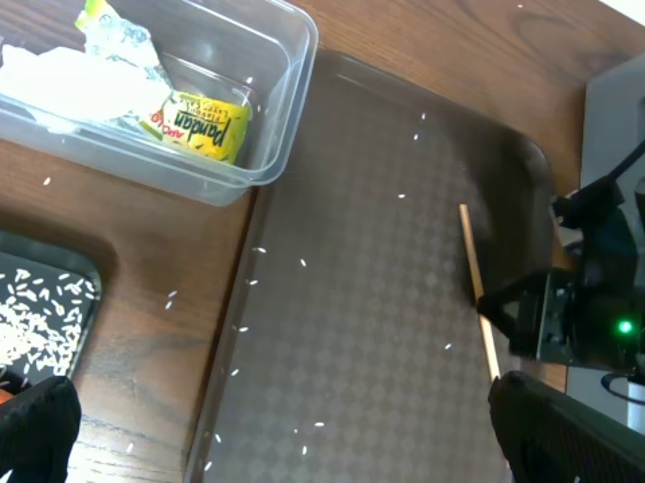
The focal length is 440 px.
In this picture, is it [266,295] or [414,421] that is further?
[414,421]

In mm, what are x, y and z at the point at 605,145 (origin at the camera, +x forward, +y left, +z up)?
(496, -305, 104)

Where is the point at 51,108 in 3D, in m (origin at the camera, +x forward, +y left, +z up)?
(0.235, 0.154, 0.076)

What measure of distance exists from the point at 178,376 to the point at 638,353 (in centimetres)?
29.5

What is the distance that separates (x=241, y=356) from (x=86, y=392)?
10.8cm

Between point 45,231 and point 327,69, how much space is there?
27.6cm

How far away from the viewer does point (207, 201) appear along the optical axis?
0.333 m

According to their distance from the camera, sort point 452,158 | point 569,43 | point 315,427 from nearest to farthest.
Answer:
point 315,427
point 452,158
point 569,43

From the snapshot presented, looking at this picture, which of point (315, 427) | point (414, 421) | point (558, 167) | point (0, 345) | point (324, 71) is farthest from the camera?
point (558, 167)

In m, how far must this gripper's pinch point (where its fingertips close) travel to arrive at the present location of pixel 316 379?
0.261

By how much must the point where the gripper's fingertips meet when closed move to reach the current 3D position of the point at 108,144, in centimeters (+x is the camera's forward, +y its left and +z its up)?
(15.9, 12.1, 9.3)

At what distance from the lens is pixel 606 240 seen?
31.0 centimetres

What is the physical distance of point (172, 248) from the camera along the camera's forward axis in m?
0.322

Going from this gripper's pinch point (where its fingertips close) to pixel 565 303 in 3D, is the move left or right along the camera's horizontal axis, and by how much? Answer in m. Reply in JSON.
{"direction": "right", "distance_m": 0.174}

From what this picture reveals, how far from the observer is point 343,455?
0.341 metres

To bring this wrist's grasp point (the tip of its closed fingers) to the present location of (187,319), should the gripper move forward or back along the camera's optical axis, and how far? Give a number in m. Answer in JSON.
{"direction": "forward", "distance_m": 0.221}

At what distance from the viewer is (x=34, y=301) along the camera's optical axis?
0.277 metres

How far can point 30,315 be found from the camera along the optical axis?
0.902 ft

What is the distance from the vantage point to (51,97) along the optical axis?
0.936 feet

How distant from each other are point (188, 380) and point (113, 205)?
140 millimetres

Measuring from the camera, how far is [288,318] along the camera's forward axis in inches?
13.59

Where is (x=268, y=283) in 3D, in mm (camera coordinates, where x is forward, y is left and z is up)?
(344, 44, -34)

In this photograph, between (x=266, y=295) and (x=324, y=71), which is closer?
(x=266, y=295)

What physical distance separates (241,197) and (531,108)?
35.5 centimetres

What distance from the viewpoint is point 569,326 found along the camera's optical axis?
0.311 m

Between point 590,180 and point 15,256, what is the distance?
0.550 m

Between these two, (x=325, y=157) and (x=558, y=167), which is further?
(x=558, y=167)
